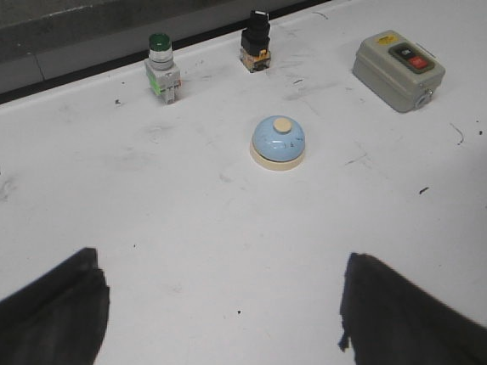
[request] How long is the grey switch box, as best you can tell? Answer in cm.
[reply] 10.6 cm.
